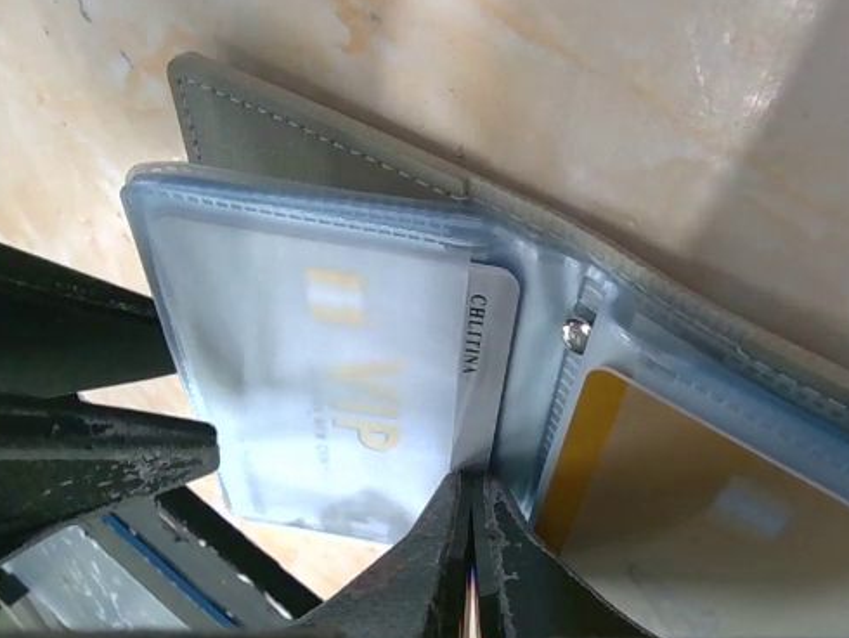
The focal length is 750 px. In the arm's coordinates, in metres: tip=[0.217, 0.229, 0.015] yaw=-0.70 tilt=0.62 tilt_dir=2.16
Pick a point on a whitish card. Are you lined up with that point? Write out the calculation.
Whitish card: at (340, 396)
Where the gripper would land if it went straight down: (485, 474)
Error right in the picture ≈ -0.018 m
Error up in the picture ≈ 0.025 m
Picture right, in the arm's axes = (cos(yaw), sin(yaw)) = (cos(-0.70), sin(-0.70)) = (0.765, -0.644)
Picture up, in the arm's axes = (-sin(yaw), cos(yaw)) = (0.644, 0.765)
Move = error right · picture right + error up · picture up = -0.018 · (0.765, -0.644) + 0.025 · (0.644, 0.765) = (0.002, 0.031) m
Target = tip + move = (0.217, 0.229) + (0.002, 0.031) = (0.219, 0.260) m
Length of the move = √(0.002² + 0.031²) = 0.031 m
Lined up (within 0.02 m)? 0.031 ≥ 0.02, so no
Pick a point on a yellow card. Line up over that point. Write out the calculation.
Yellow card: at (764, 534)
Where the gripper would land if it went straight down: (485, 474)
Error right in the picture ≈ 0.054 m
Error up in the picture ≈ 0.030 m (measured in the arm's xy plane; from this camera angle, the point appears below the landing spot)
Picture right, in the arm's axes = (cos(yaw), sin(yaw)) = (cos(-0.70), sin(-0.70)) = (0.765, -0.644)
Picture up, in the arm's axes = (-sin(yaw), cos(yaw)) = (0.644, 0.765)
Move = error right · picture right + error up · picture up = 0.054 · (0.765, -0.644) + 0.030 · (0.644, 0.765) = (0.061, -0.012) m
Target = tip + move = (0.217, 0.229) + (0.061, -0.012) = (0.278, 0.217) m
Length of the move = √(0.061² + (-0.012)²) = 0.062 m
Lined up to begin with (within 0.02 m)? 0.062 ≥ 0.02, so no
